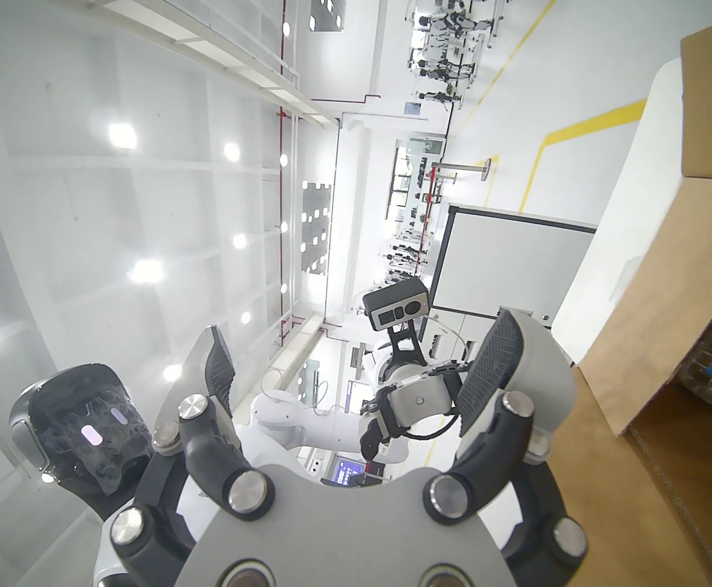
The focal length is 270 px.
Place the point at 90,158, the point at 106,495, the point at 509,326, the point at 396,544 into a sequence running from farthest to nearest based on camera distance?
the point at 90,158
the point at 106,495
the point at 509,326
the point at 396,544

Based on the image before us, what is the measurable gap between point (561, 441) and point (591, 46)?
2610mm

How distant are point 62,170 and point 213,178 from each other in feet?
6.163

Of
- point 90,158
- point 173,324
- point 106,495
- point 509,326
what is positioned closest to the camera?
point 509,326

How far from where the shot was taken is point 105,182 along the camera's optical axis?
2757 mm

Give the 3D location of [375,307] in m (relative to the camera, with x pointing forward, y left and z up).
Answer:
(0.284, -0.028, -0.013)

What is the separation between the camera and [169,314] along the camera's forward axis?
12.378ft

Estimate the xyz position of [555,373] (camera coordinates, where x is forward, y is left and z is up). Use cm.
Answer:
(7.0, -5.6, -2.1)

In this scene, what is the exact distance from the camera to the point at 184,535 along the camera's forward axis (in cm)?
6.3

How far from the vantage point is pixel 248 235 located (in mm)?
4901

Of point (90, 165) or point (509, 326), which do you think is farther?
point (90, 165)

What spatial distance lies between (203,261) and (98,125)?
2.061 meters

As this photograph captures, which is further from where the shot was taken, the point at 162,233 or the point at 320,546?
the point at 162,233

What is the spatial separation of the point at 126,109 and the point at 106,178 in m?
0.827

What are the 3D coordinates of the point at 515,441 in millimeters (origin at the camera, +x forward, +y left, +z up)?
(62, -39, -34)

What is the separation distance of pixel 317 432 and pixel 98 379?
0.485 meters

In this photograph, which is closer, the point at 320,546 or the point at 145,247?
the point at 320,546

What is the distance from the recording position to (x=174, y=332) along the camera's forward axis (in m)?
3.883

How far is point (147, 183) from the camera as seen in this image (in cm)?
316.8

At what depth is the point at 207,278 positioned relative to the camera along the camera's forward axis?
167.75 inches

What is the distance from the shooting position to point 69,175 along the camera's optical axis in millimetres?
2436

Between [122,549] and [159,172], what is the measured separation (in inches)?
169.37

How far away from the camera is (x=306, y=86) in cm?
511.8
